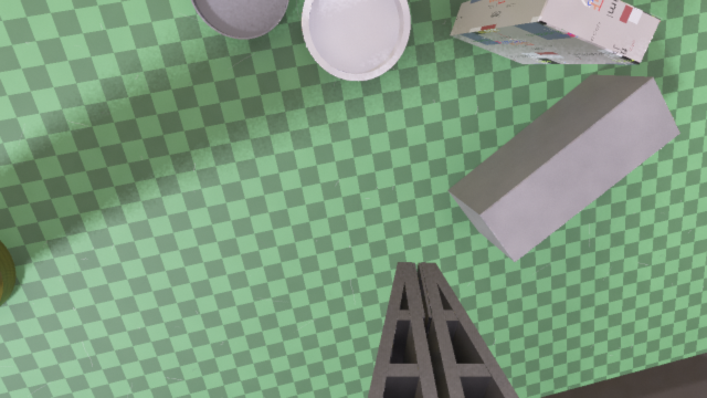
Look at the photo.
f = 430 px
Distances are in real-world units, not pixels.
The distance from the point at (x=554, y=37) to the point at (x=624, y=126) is 119 millimetres.
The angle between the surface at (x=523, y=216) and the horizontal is 0 degrees.
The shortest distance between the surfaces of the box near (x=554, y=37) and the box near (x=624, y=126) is 47 millimetres.
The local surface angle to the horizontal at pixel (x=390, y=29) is 0 degrees.
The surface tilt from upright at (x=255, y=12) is 90 degrees.
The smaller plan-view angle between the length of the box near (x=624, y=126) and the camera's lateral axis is 39 degrees.
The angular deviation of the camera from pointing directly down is 20 degrees.
